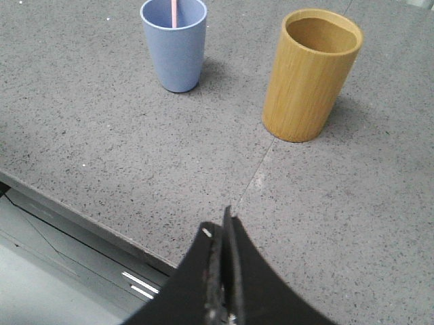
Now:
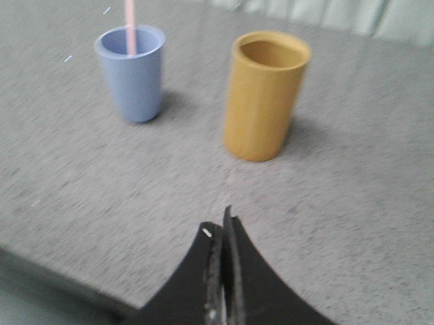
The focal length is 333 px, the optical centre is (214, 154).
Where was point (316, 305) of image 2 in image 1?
[345, 290]
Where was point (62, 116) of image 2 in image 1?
[104, 80]
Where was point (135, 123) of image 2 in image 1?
[174, 93]
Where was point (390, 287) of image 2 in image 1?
[420, 279]
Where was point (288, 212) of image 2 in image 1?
[324, 196]
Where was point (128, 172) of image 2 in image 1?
[168, 142]
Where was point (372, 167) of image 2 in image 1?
[414, 156]
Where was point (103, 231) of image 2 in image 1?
[145, 200]
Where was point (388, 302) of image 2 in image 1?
[416, 294]
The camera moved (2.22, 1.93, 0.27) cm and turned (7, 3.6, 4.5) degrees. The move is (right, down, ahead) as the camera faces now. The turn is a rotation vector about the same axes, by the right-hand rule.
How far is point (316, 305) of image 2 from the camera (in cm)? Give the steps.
In image 1: (345, 290)
Lens distortion: small
Without the rotation = (345, 290) rotated by (-7, -3.6, -4.5) degrees = (340, 326)
Shift in x = 340 - 316 = 24 px
Pixels from centre = 340 - 214 = 126 px
Depth = (focal length × move right - pixels from centre × move ahead) / shift = (333 × 2.22 - 126 × 0.27) / 24 = (739.26 - 34.02) / 24 = 705.24 / 24 = 29.4 cm
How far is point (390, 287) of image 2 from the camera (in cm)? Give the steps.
In image 1: (420, 279)
Lens distortion: small
Without the rotation = (420, 279) rotated by (-7, -3.6, -4.5) degrees = (412, 306)
Shift in x = 412 - 390 = 22 px
Pixels from centre = 412 - 214 = 198 px
Depth = (focal length × move right - pixels from centre × move ahead) / shift = (333 × 2.22 - 198 × 0.27) / 22 = (739.26 - 53.46) / 22 = 685.8 / 22 = 31.2 cm
